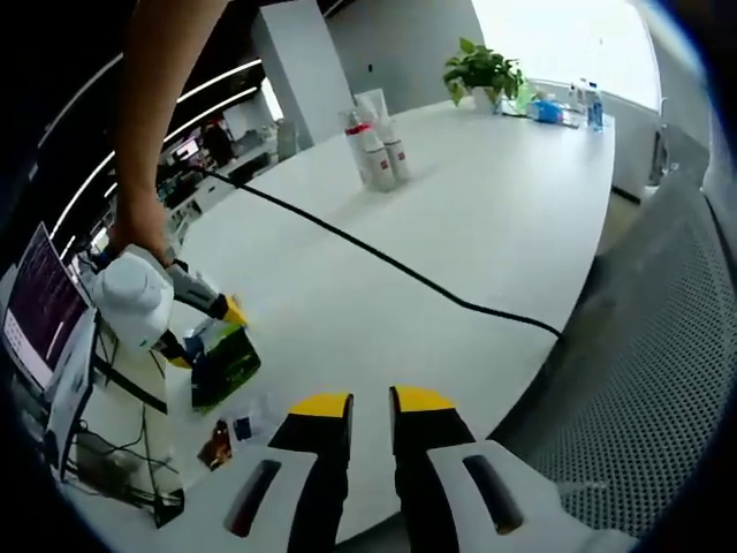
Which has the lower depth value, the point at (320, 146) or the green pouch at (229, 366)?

The green pouch at (229, 366).

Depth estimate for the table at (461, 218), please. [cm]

Approximately 31cm.

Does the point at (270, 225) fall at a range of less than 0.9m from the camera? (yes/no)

Yes.

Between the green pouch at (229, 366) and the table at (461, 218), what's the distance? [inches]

Approximately 14in.

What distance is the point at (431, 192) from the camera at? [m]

Approximately 0.38m.

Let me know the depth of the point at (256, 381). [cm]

Approximately 22cm.

